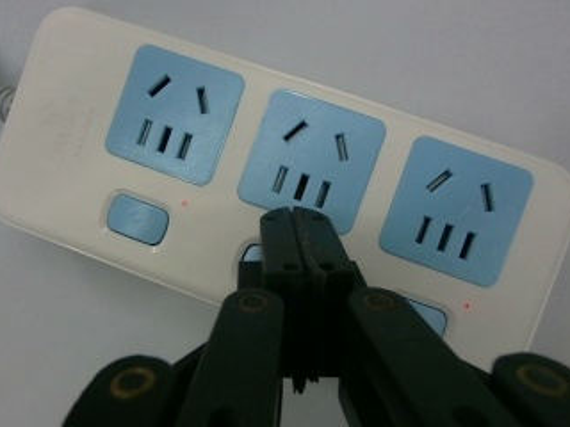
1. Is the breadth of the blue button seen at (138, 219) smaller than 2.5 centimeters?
Yes
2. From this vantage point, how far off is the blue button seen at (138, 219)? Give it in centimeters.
The blue button seen at (138, 219) sits about 11.3 centimeters away.
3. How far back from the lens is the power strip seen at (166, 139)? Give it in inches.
Somewhere near 4.4 inches.
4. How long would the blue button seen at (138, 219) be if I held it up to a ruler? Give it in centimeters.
It measures roughly 1.8 centimeters.
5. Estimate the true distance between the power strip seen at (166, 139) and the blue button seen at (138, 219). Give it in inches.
Roughly 1.0 inches.
